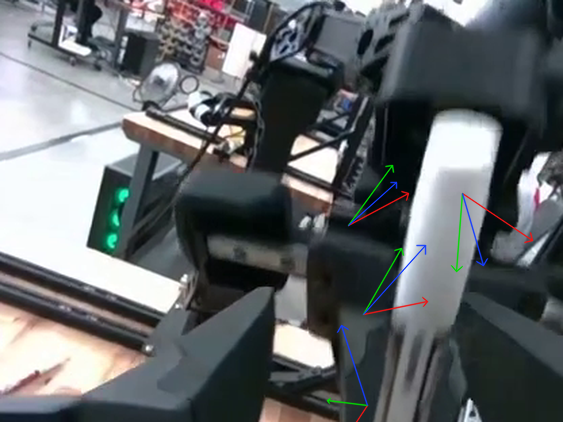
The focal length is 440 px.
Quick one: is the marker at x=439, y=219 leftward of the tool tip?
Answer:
no
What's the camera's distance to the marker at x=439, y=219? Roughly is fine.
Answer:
9 centimeters.
